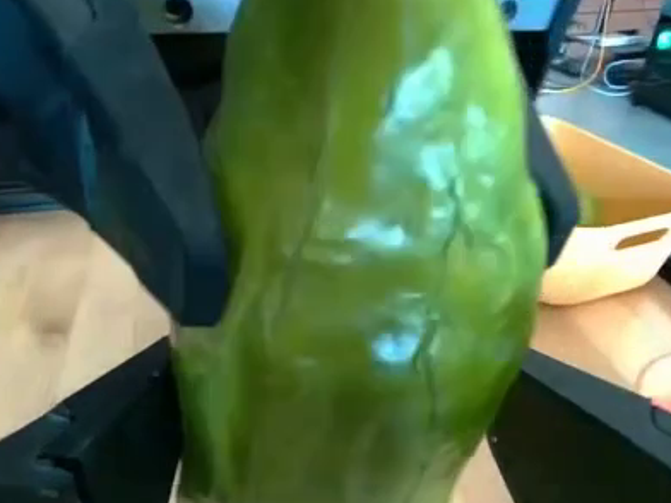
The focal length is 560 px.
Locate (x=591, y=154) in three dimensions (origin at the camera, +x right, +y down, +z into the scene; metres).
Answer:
(0.229, -0.087, 0.532)

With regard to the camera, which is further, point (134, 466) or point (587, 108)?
point (587, 108)

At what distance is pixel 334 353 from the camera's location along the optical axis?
2.45 inches

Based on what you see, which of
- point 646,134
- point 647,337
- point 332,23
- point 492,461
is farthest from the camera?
point 646,134

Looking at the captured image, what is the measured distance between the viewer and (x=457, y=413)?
70mm

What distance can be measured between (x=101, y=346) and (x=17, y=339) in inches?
2.69

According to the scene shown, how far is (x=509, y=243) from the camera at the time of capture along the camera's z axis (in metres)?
0.065

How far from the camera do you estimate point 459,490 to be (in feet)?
1.007

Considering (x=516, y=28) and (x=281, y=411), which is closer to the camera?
(x=281, y=411)

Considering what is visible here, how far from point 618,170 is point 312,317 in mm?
511

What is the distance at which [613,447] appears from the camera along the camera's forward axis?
7.1cm

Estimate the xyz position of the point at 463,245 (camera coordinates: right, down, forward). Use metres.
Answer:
(0.014, -0.001, 0.062)

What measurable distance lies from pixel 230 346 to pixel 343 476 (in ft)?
0.076

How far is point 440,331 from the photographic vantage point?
2.53 inches

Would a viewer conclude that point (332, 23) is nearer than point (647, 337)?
Yes

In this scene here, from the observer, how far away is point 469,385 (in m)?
0.069

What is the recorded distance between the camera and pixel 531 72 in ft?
0.526

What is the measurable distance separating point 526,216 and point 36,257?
0.515 metres

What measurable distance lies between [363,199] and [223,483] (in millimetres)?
45

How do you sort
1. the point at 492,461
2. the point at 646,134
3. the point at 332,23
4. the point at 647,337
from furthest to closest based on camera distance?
the point at 646,134, the point at 647,337, the point at 492,461, the point at 332,23

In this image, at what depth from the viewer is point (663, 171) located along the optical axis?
46.8 cm

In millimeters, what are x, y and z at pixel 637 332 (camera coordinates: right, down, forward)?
(217, 59, 424)
